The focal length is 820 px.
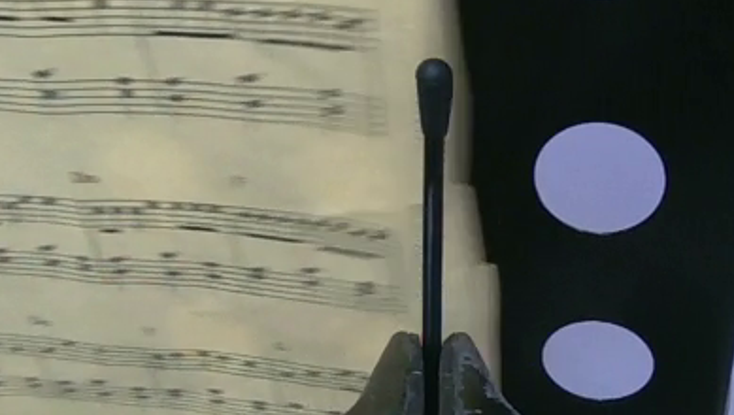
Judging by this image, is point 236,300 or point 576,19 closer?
point 576,19

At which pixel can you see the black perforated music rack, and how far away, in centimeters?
[708, 72], 12.0 centimeters

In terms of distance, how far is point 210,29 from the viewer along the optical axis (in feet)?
0.485

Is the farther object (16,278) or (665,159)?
(16,278)

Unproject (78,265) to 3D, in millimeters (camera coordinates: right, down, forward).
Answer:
(-64, 13, 188)

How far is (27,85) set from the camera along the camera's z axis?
0.165 m

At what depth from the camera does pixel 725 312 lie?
14.2cm

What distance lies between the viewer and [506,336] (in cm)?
16.2

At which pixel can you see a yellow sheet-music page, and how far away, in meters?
[8,166], 0.178 meters

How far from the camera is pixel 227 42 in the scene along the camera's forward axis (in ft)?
0.487

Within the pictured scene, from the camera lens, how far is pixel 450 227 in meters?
0.151

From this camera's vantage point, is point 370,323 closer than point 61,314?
Yes

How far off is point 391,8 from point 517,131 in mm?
29

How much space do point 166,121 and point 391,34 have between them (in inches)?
2.01

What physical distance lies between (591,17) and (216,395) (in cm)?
13.2

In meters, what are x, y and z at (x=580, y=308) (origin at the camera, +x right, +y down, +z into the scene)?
(0.041, 0.019, 0.152)

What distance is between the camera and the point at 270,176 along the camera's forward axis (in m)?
0.163

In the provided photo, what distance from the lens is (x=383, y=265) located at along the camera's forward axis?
16.7 centimetres

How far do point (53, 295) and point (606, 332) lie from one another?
0.126 meters
